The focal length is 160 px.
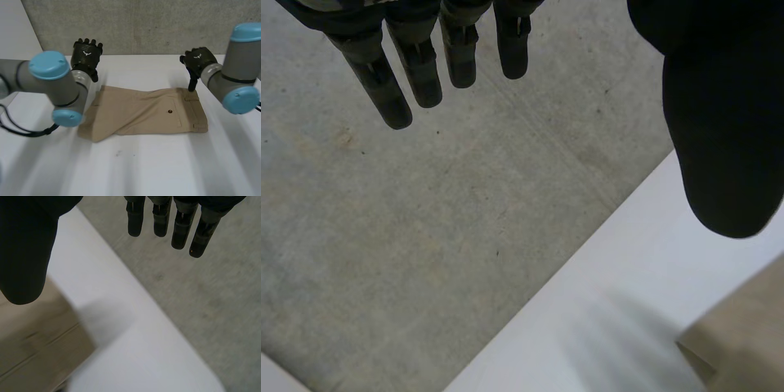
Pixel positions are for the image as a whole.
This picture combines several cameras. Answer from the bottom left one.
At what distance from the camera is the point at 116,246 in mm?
622

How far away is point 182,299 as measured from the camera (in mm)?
557

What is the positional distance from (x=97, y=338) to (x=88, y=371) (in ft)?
0.244

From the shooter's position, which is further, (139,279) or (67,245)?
(139,279)

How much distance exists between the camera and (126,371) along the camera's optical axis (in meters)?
0.373

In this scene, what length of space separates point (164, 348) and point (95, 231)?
0.491 metres

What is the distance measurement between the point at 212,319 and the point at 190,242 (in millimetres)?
260

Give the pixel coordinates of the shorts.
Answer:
(37, 331)

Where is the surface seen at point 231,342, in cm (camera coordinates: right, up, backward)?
(33.2, -16.1, -51.4)

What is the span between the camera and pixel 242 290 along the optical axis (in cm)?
47.4

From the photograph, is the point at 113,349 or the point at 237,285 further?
the point at 237,285

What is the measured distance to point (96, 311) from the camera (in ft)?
1.360

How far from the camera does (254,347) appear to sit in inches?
19.27

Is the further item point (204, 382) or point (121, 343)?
point (204, 382)

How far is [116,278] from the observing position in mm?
529

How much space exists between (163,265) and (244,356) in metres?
0.389

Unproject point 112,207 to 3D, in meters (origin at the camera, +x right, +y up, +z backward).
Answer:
(-0.061, 0.318, -0.599)

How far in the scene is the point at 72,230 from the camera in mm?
520
